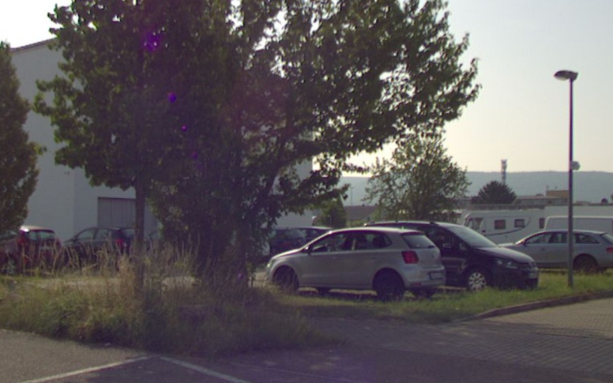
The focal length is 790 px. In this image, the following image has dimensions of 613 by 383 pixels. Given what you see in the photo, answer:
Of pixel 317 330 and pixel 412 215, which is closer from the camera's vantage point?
pixel 317 330

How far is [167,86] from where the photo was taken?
10228 mm

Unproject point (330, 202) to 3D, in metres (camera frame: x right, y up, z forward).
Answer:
(0.43, -0.19, 14.97)

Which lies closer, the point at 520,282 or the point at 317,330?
the point at 317,330

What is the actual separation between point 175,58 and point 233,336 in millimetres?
3527

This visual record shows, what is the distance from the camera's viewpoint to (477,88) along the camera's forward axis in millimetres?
13933

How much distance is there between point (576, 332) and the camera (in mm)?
11446

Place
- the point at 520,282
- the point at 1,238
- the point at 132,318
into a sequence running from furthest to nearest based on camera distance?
1. the point at 1,238
2. the point at 520,282
3. the point at 132,318

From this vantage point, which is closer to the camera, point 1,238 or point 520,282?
point 520,282

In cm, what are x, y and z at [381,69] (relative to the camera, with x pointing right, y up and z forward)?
(124, 201, 1358)

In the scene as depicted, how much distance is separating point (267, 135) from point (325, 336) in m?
4.73

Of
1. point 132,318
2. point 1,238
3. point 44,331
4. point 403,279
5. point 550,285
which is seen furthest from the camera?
point 1,238

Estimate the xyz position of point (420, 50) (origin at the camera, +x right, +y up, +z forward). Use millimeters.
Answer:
(1855, 2254, 13417)

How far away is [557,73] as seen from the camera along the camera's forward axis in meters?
18.9

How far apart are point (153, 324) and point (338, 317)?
3806 mm

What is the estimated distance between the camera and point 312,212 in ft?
53.2

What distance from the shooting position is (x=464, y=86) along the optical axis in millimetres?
13769

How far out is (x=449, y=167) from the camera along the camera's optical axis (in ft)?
213

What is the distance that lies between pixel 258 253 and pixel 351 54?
4.31m

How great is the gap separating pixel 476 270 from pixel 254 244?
560cm

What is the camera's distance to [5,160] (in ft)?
65.7

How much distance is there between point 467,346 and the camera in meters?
10.0

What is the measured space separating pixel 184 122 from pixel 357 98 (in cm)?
369
